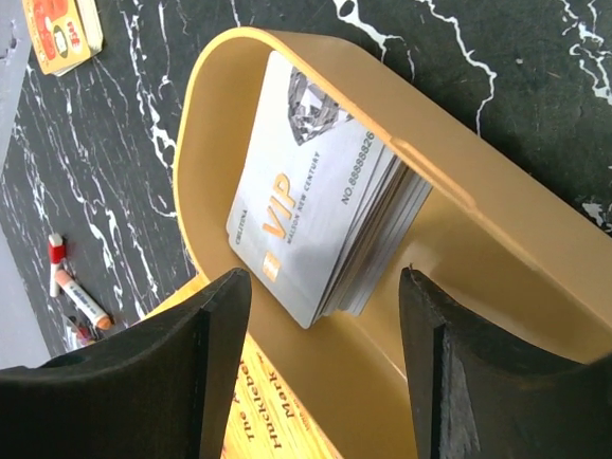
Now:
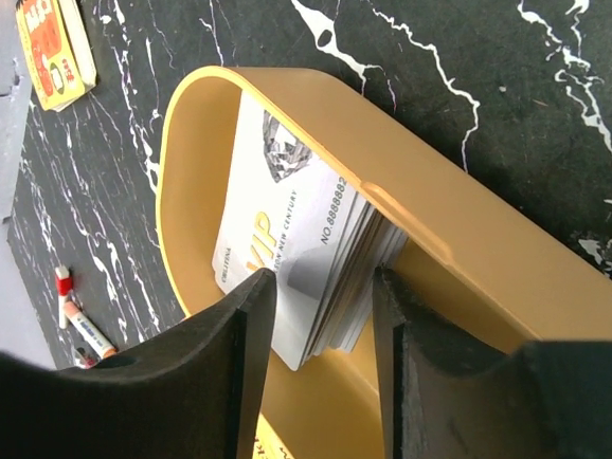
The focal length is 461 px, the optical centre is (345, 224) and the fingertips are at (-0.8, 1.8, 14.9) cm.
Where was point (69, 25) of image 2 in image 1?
out of view
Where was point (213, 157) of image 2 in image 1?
[232, 120]
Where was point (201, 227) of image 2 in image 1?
[217, 191]
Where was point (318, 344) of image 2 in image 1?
[329, 304]
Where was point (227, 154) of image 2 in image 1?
[249, 117]
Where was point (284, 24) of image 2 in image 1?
out of view
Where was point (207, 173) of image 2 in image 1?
[225, 136]
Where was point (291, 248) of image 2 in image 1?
[310, 208]
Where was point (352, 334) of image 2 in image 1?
[361, 296]
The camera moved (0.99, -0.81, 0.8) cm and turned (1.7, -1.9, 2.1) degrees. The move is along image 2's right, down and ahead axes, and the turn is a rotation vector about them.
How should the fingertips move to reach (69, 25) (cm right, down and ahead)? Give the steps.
Match in image 1: out of view, so can't triangulate
Depth by eye ≈ 28.8 cm
Right of the camera ≈ -17.5 cm
Down from the camera ≈ -12.6 cm
Offset = (right, down, depth) − fingertips = (-17.5, -12.6, 28.8) − (-0.8, 1.8, 14.9) = (-16.7, -14.4, 13.9) cm
Is that point where the fingertips would close? no
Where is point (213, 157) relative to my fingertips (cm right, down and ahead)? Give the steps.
Match in image 1: (232, 120)
Lens distortion: small
Without the rotation = (232, 120) rotated by (-1.7, 1.9, -2.1) degrees = (245, 139)
Parallax in x = 245 − 213 = 32 px
Pixels from centre = 245 − 345 = -100 px
Depth = (focal length × move right − pixels from centre × move ahead) / parallax = (461 × 0.99 − (-100) × 0.8) / 32 = (456.39 − (-80)) / 32 = 536.39 / 32 = 16.8 cm
Right of the camera = (x − centre x) × depth / focal length = (213 − 345) × 16.8 / 461 = -4.8 cm
Down from the camera = (y − centre y) × depth / focal length = (157 − 224) × 16.8 / 461 = -2.4 cm
Offset = (right, down, depth) − fingertips = (-4.8, -2.4, 16.8) − (-0.8, 1.8, 14.9) = (-4.0, -4.2, 1.9) cm
Is that point where the fingertips would close? no
